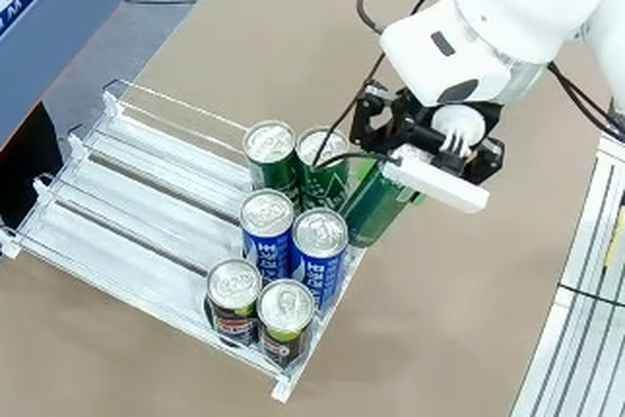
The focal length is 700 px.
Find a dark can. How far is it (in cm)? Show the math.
Position in the image: (235, 284)
Opposite edges: (206, 298), (256, 303)
Span in pixels = √((256 - 206)² + (303 - 298)²) = 50 px
Physical span ≈ 4.6 cm
Depth = focal length · physical span / span in pixels = 700 · 4.6 / 50 = 64.4 cm
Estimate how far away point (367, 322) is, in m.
0.739
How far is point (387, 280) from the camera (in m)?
0.759
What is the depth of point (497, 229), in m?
0.774
